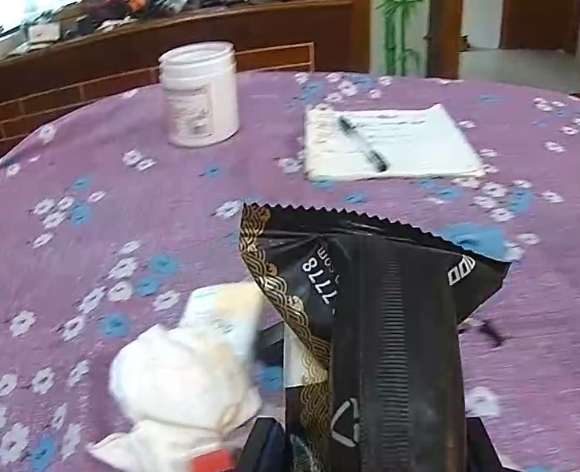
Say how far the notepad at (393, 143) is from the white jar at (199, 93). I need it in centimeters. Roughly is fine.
22
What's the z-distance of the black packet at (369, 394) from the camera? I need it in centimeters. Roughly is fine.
8
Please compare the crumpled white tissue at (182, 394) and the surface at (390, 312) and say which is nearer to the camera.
surface at (390, 312)
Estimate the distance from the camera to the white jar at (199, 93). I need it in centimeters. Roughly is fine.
53
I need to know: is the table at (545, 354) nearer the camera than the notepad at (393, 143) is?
Yes
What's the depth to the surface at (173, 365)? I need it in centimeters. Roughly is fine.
23
